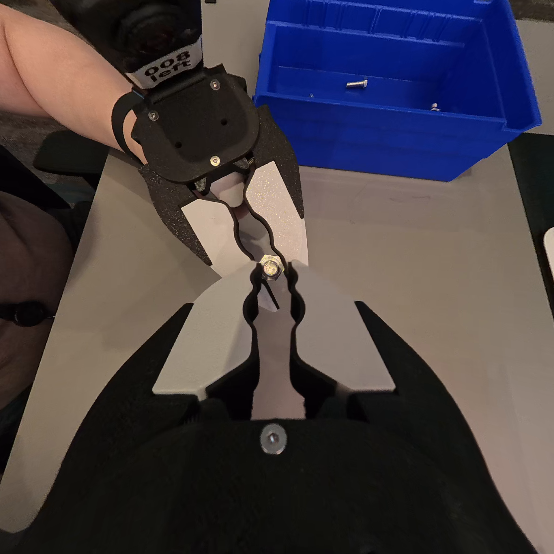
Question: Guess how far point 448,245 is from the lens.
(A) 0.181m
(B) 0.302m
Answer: B

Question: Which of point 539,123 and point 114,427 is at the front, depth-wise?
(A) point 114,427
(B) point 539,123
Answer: A

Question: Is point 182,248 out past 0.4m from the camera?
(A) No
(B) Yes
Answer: A

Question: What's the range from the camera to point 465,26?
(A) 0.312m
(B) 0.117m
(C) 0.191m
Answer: A

